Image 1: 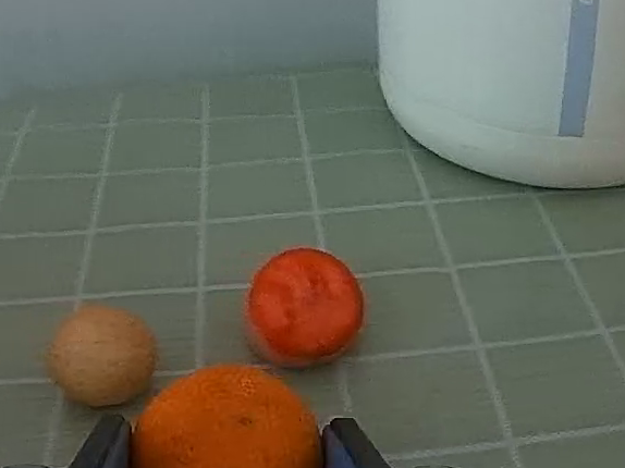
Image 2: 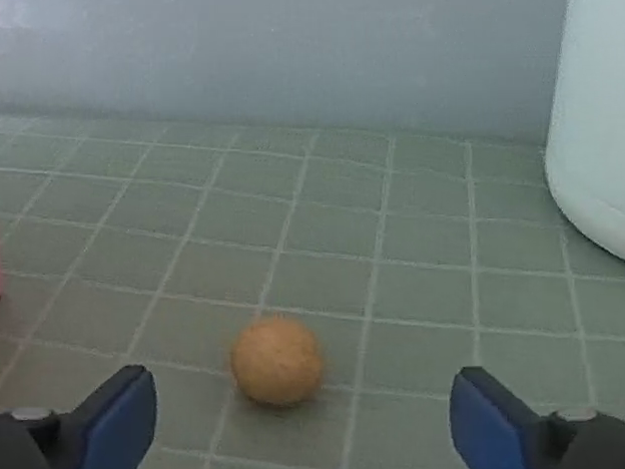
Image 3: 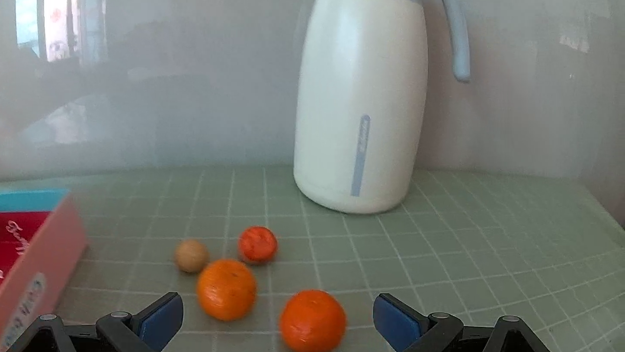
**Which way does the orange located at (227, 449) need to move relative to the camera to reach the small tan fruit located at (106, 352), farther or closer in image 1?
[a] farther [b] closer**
a

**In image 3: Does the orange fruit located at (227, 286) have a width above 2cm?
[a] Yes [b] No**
a

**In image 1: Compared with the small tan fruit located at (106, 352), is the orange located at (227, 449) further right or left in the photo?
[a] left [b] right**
b

